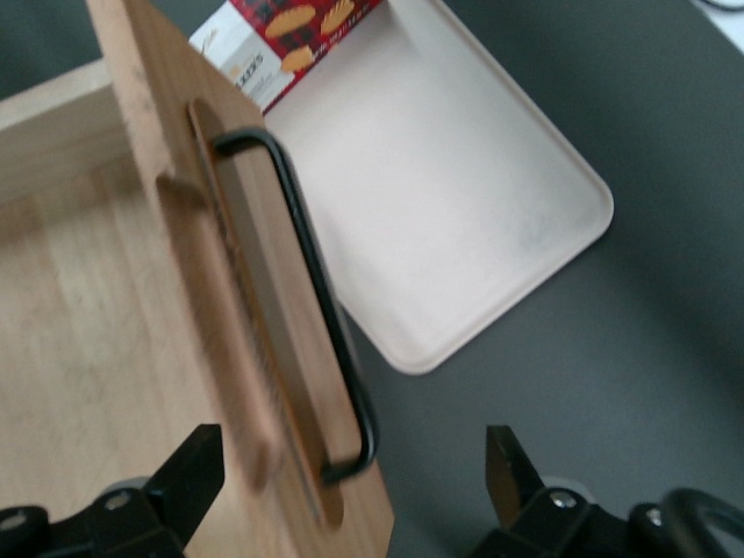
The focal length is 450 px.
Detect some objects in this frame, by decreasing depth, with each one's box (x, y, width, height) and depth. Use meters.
- white tray: [266, 0, 347, 374], 0.448 m
- red snack box: [191, 0, 190, 112], 0.397 m
- wooden drawer: [0, 0, 393, 558], 0.283 m

